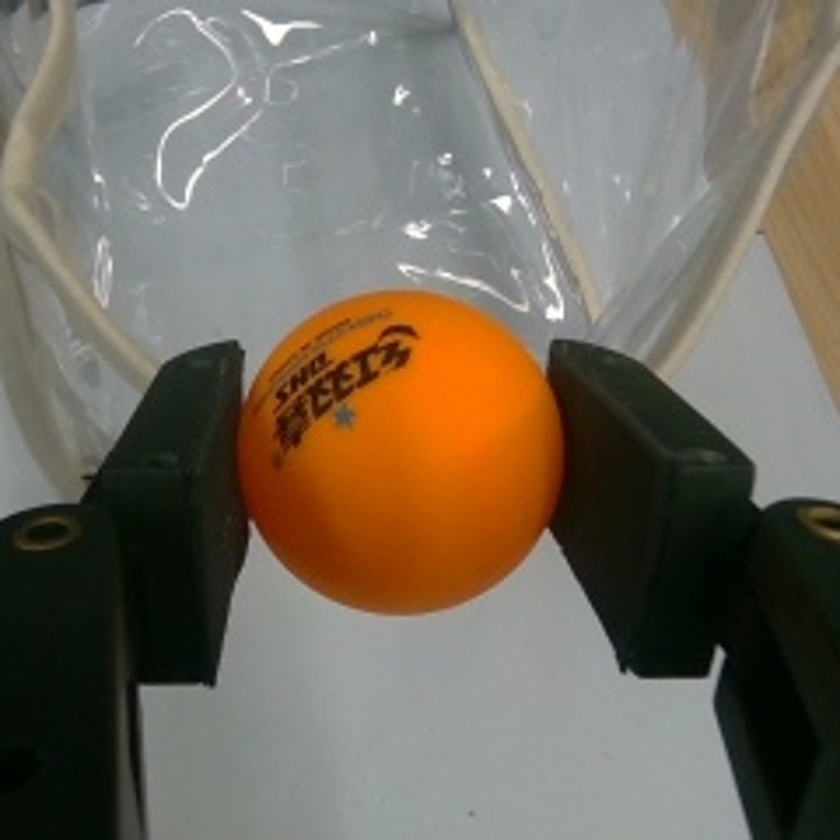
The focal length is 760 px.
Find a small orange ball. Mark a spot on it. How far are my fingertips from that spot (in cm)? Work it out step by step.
Where the fingertips would meet: at (401, 464), depth ≈ 11.2 cm
Small orange ball: at (400, 442), depth ≈ 8.7 cm
Ahead = object depth − fingertip depth = 8.7 − 11.2 = -2.5 cm
Right of the fingertips ≈ -0.2 cm
Down from the fingertips ≈ -0.4 cm
Total distance = √(ahead² + right² + down²) = √((-2.5)² + (-0.2)² + (-0.4)²) = 2.5 cm
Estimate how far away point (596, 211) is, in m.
0.36
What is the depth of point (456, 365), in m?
0.09
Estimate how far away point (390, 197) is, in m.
0.36
